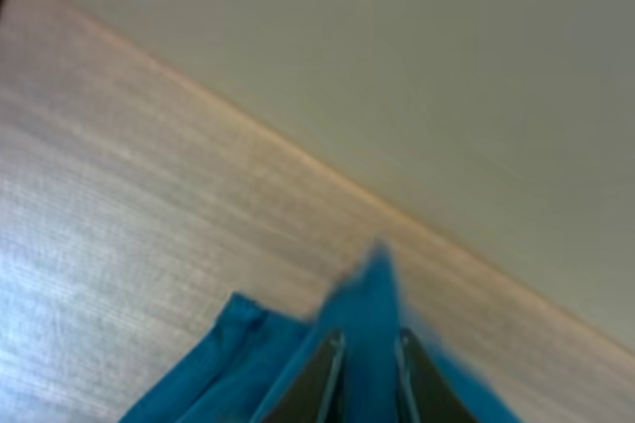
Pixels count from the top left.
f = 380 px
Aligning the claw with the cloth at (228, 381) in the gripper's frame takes 8.6 centimeters left and 11.7 centimeters down.
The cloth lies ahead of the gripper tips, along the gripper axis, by 8.7 centimeters.
